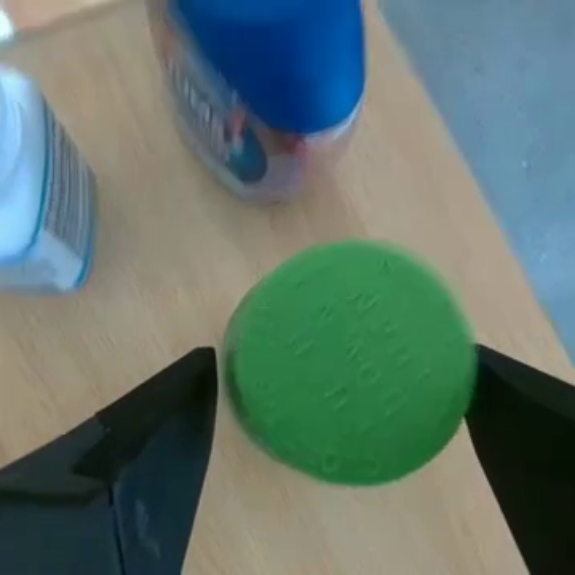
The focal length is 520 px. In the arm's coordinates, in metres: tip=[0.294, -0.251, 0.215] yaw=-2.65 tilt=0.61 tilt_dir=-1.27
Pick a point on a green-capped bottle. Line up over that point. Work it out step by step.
Green-capped bottle: pixel (347, 384)
Where the gripper would land: (343, 372)
Offset right in the picture ≈ -0.004 m
Offset up in the picture ≈ -0.003 m
Picture right, in the arm's axes = (cos(yaw), sin(yaw)) = (cos(-2.65), sin(-2.65)) = (-0.882, -0.472)
Picture up, in the arm's axes = (-sin(yaw), cos(yaw)) = (0.472, -0.882)
Move = offset right * picture right + offset up * picture up = -0.004 * (-0.882, -0.472) + (-0.003) * (0.472, -0.882) = (0.002, 0.005) m
Target = tip + move = (0.294, -0.251) + (0.002, 0.005) = (0.296, -0.246) m
Distance to move = sqrt(0.002^2 + 0.005^2) = 0.005 m
Already lined up (within 0.02 m)? 0.005 < 0.02, so yes
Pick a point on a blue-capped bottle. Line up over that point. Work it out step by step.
Blue-capped bottle: pixel (256, 88)
Where the gripper would land: (343, 372)
Offset right in the picture ≈ -0.019 m
Offset up in the picture ≈ 0.066 m
Picture right, in the arm's axes = (cos(yaw), sin(yaw)) = (cos(-2.65), sin(-2.65)) = (-0.882, -0.472)
Picture up, in the arm's axes = (-sin(yaw), cos(yaw)) = (0.472, -0.882)
Move = offset right * picture right + offset up * picture up = -0.019 * (-0.882, -0.472) + 0.066 * (0.472, -0.882) = (0.048, -0.049) m
Target = tip + move = (0.294, -0.251) + (0.048, -0.049) = (0.342, -0.300) m
Distance to move = sqrt(0.048^2 + (-0.049)^2) = 0.069 m
Already lined up (within 0.02 m)? 0.069 >= 0.02, so no
